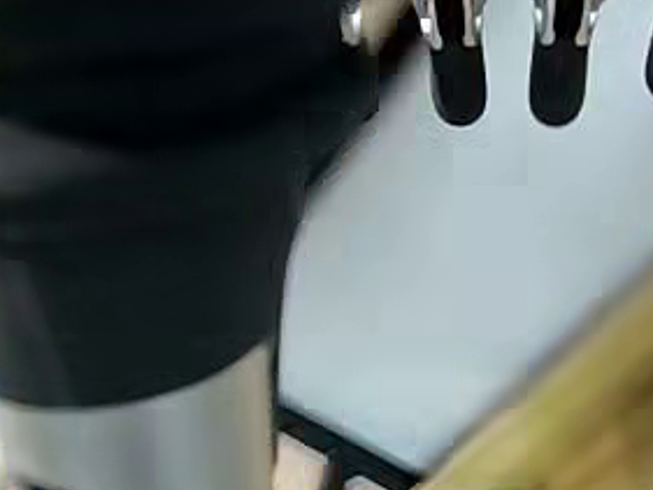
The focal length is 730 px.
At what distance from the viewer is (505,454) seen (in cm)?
62.3

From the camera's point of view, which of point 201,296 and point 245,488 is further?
point 245,488

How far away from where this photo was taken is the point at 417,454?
662mm

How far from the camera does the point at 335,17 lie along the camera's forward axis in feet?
0.211

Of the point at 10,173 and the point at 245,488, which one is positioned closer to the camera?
the point at 10,173

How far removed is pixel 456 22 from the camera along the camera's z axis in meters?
0.154

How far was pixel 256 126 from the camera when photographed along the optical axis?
63 millimetres

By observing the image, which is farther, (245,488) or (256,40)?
(245,488)

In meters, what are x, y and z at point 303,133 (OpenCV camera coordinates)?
(-0.002, -0.010, 0.068)

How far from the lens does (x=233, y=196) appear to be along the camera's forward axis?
0.067 m

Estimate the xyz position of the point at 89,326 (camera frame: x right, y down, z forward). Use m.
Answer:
(-0.021, 0.007, 0.070)

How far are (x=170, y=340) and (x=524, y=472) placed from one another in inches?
24.47

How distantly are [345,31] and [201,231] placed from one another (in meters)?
0.022

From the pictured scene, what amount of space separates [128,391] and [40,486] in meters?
0.019

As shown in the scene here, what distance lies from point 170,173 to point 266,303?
0.021m

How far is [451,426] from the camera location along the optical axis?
25.17 inches

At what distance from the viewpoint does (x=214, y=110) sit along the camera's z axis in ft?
0.200

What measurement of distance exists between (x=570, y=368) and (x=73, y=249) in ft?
1.819

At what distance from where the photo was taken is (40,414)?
76mm

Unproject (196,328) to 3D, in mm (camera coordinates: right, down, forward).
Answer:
(-13, 8, 73)

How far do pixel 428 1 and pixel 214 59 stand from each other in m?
0.100
